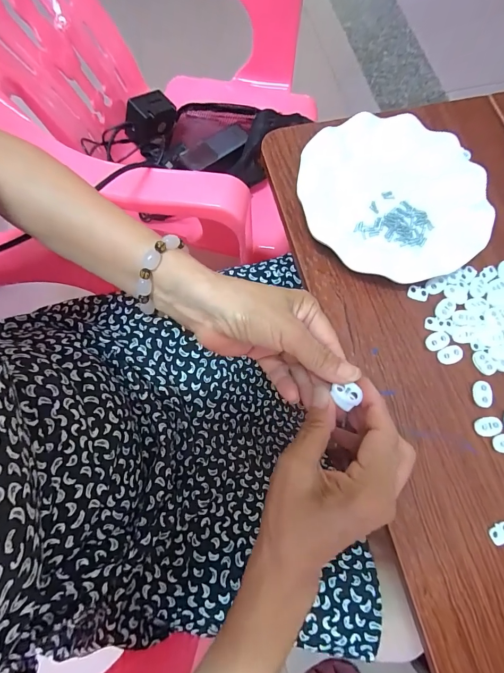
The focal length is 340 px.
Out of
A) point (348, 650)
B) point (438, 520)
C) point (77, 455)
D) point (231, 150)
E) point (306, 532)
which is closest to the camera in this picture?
point (306, 532)

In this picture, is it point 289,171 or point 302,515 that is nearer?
point 302,515

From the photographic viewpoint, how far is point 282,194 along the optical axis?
1.145 feet

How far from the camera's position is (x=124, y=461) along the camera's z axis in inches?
13.68

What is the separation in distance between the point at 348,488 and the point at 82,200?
27.6 cm

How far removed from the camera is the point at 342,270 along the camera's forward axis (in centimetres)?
32.9

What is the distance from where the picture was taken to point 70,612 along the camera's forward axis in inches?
11.41

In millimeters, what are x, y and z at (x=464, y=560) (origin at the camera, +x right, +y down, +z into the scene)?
(166, 175, 263)

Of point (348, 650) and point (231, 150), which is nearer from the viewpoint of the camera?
point (348, 650)

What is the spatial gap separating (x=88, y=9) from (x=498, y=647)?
0.88m

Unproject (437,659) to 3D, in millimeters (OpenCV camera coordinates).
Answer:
(134, 233, 243)

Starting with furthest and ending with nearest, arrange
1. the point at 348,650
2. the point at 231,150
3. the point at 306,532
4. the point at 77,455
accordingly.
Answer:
1. the point at 231,150
2. the point at 348,650
3. the point at 77,455
4. the point at 306,532

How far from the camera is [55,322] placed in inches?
16.21

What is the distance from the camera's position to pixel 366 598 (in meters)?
0.34

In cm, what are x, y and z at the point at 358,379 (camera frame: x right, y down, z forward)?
(7.6, 3.1, 24.1)

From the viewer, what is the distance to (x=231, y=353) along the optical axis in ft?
0.90

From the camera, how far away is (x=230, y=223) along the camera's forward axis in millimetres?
394

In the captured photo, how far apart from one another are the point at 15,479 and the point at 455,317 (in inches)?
14.41

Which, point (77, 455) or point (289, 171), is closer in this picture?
point (77, 455)

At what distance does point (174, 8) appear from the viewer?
2.869 ft

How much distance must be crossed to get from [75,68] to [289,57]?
436 mm

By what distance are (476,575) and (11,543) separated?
0.32 metres

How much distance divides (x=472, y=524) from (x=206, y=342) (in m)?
0.26
